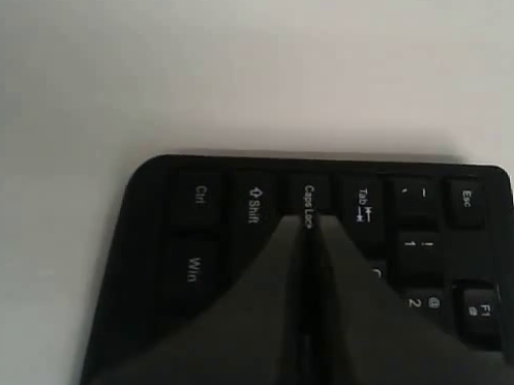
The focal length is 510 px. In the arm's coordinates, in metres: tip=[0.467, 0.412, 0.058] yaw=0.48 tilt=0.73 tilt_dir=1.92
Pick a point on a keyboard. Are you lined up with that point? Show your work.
Keyboard: at (479, 221)
Spot straight below the gripper: (281, 296)
Error right in the picture ~ 0.068 m
Error up in the picture ~ 0.026 m
Picture right, in the arm's axes = (cos(yaw), sin(yaw)) = (cos(0.48), sin(0.48)) = (0.887, 0.462)
Picture up, in the arm's axes = (-sin(yaw), cos(yaw)) = (-0.462, 0.887)
Move = error right * picture right + error up * picture up = 0.068 * (0.887, 0.462) + 0.026 * (-0.462, 0.887) = (0.048, 0.054) m
Goal = tip + move = (0.467, 0.412) + (0.048, 0.054) = (0.515, 0.466) m
Length of the move = sqrt(0.048**2 + 0.054**2) = 0.072 m
Lined up (within 0.02 m)? 0.072 >= 0.02, so no
